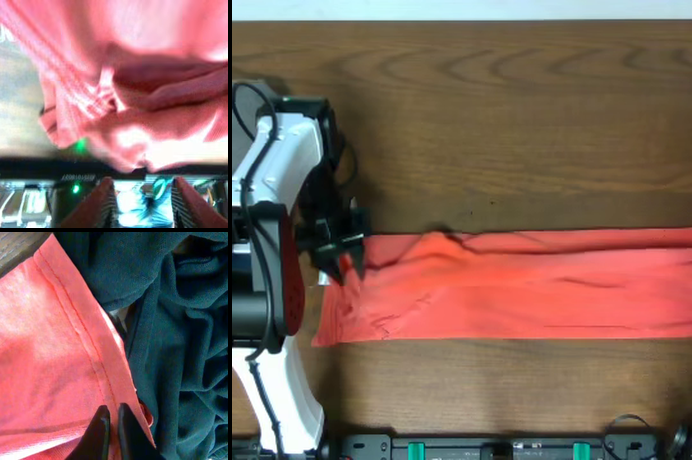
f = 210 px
Along where the gripper points, the separation between its tips and the bunched shirt at [193, 95] is 0.06m.
The left/right displacement of the bunched shirt at [193, 95] relative to the tool tip is 0.03m to the right.
